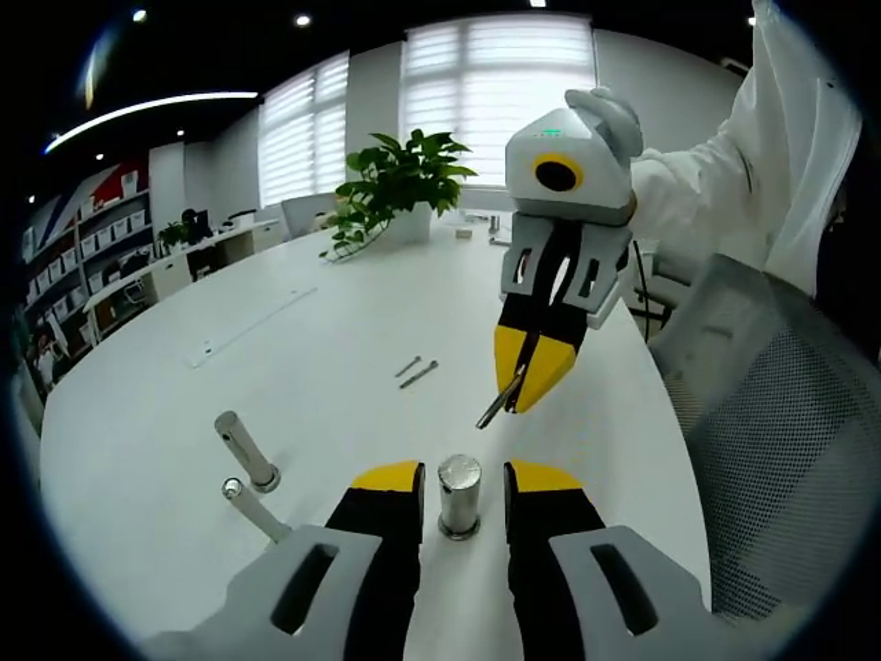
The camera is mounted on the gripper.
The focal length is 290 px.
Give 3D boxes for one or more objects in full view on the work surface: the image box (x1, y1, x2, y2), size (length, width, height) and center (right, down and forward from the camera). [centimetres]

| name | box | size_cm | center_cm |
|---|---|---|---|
| silver metal cylinder | [438, 454, 482, 540] | [2.2, 1.8, 6.5] | [0.8, 9.3, 13.5] |

